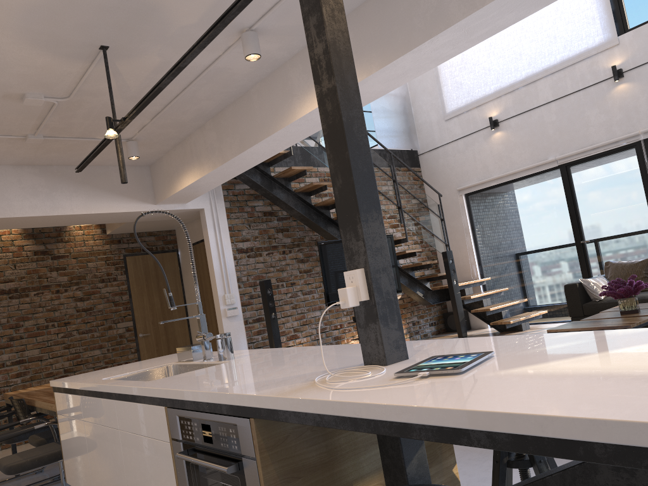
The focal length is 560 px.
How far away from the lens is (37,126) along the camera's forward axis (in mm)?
4541

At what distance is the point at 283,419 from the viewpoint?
1461 millimetres

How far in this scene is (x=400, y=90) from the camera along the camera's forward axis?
8995 millimetres

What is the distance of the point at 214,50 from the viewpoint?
3.76 metres

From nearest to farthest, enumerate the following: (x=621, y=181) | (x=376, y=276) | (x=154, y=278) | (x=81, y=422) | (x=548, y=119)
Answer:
(x=376, y=276), (x=81, y=422), (x=621, y=181), (x=548, y=119), (x=154, y=278)

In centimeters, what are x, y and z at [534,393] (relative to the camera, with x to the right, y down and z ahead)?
(38, 26, 101)

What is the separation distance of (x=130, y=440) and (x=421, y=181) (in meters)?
7.30

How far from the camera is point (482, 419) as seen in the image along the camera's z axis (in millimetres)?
958

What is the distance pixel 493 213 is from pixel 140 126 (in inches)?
206

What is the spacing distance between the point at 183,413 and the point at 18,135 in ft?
12.2

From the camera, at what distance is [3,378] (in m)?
6.58

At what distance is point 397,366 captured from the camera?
63.0 inches

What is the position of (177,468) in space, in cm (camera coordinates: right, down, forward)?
(-53, 79, 204)

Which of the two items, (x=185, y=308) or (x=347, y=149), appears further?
(x=185, y=308)

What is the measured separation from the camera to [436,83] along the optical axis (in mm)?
8689

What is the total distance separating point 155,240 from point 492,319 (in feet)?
15.9

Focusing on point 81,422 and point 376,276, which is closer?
point 376,276

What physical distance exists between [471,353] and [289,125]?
3.01 metres

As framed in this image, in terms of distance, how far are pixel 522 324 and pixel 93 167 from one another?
218 inches

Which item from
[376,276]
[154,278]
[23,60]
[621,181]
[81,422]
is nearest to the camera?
[376,276]

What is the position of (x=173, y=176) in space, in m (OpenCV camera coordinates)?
(-1.56, -0.78, 5.81)

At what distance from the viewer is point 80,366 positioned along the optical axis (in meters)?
7.11

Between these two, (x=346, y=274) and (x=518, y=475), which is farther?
(x=518, y=475)
